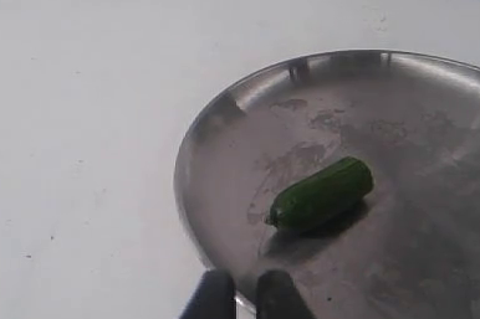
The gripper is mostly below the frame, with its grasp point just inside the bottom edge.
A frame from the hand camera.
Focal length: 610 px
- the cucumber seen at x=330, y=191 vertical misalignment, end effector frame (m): 0.060 down
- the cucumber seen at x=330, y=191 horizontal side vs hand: right
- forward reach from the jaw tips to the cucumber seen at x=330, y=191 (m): 0.191
